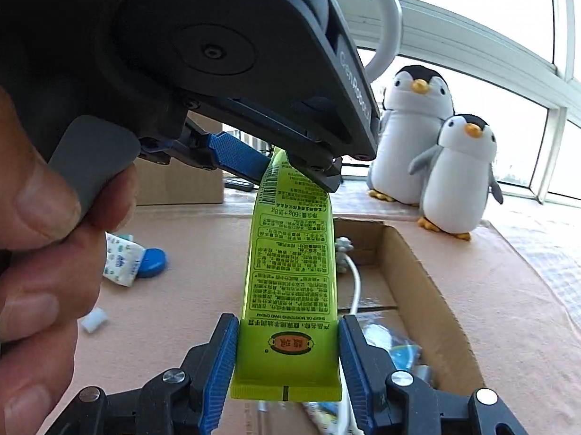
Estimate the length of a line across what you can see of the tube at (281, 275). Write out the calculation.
Physical span: about 4.0 cm
Endpoints: (246, 274), (336, 278)
Apparent span = sqrt((336 - 246)^2 + (278 - 274)^2) = 90 px
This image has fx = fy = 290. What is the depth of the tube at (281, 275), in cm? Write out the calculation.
Distance = focal length * physical span / apparent span = 290 * 4.0 / 90 = 12.9 cm
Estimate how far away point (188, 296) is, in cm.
31.6
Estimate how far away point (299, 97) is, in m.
0.066
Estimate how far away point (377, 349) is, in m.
0.090
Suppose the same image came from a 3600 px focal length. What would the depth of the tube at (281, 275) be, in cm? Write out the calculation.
Distance = focal length * physical span / apparent span = 3600 * 4.0 / 90 = 160.0 cm
